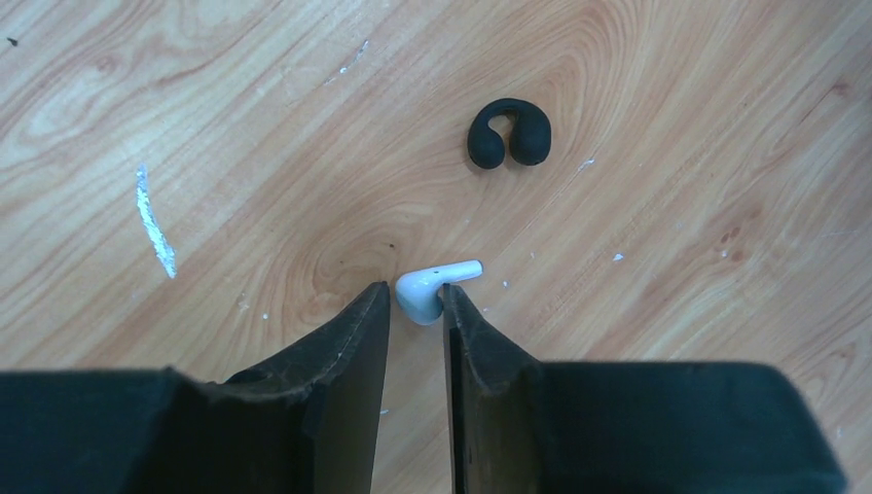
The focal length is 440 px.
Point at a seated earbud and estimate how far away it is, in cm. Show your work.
Location: (531, 133)
Edges: (468, 136), (550, 129)
Span in pixels = sqrt((550 - 468)^2 + (136 - 129)^2) = 82 px
True span: about 2.6 cm
Distance from the camera = focal length * true span / span in pixels = 440 * 2.6 / 82 = 14.0 cm
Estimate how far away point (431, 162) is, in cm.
14.6
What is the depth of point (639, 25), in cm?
15.3
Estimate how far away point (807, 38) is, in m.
0.170
